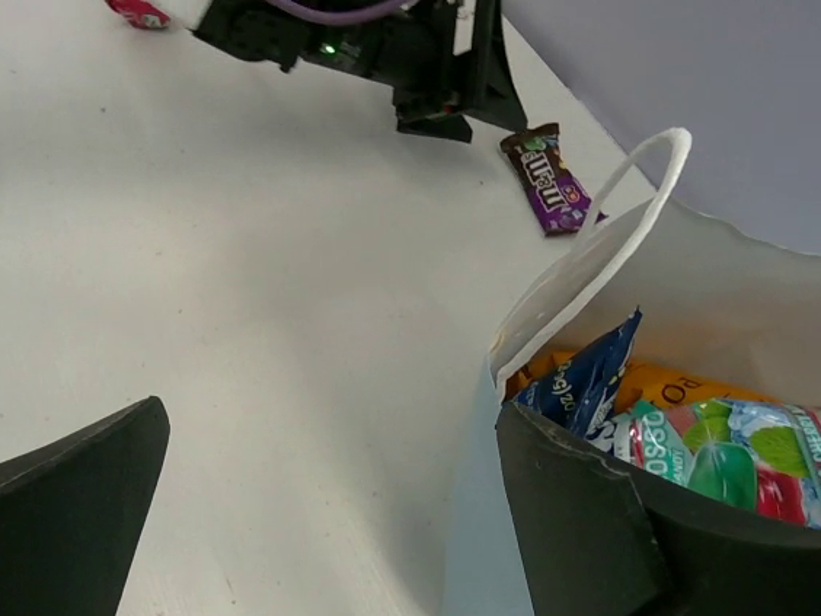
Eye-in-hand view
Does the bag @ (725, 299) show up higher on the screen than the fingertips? yes
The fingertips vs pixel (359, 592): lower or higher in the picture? higher
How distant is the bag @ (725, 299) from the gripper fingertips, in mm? 251
